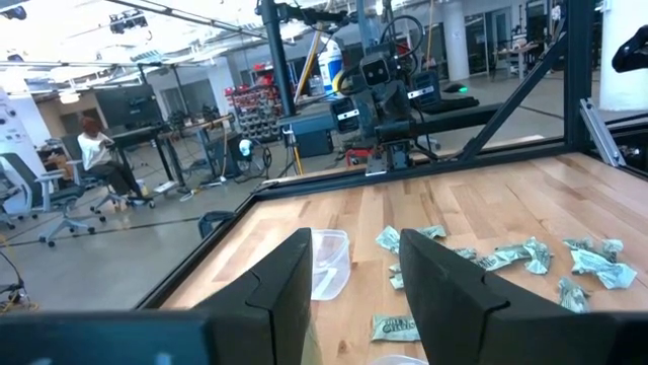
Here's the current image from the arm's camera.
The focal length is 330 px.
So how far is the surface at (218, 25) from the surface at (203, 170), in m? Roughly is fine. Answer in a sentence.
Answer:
It's about 1.6 m.
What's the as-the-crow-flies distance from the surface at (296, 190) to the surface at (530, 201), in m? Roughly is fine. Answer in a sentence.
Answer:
It comes to 0.4 m.
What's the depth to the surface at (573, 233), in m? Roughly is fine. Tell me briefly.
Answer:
Around 0.3 m.
